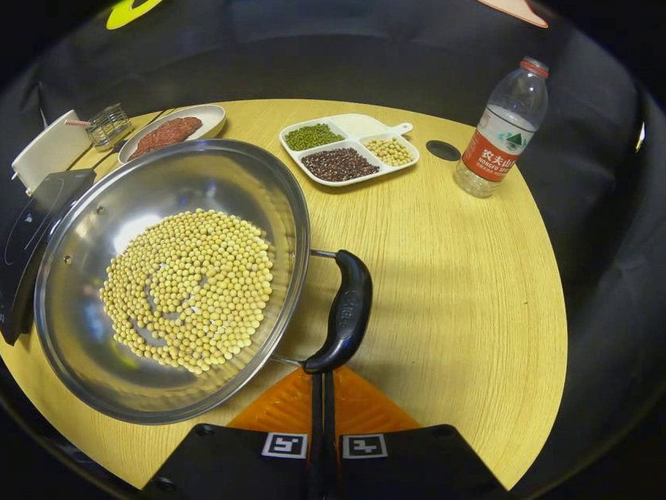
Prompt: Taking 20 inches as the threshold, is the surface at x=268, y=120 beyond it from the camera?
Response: no

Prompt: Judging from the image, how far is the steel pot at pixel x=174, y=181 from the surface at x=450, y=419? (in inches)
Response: Between the steel pot at pixel x=174, y=181 and the surface at x=450, y=419, the distance is 14.3 inches.

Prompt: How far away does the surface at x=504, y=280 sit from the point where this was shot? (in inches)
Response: The range from the camera to the surface at x=504, y=280 is 8.6 inches.

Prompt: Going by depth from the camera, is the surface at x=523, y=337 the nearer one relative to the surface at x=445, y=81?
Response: yes

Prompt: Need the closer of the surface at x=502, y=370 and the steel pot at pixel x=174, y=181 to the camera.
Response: Of the two, the surface at x=502, y=370 and the steel pot at pixel x=174, y=181, the one nearest the camera is the surface at x=502, y=370.

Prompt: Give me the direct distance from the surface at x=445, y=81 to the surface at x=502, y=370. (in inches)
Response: The vector from the surface at x=445, y=81 to the surface at x=502, y=370 has a length of 21.0 inches.

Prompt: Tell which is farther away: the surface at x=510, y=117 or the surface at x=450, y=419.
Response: Looking at the surface at x=510, y=117 and the surface at x=450, y=419, the one further back is the surface at x=510, y=117.

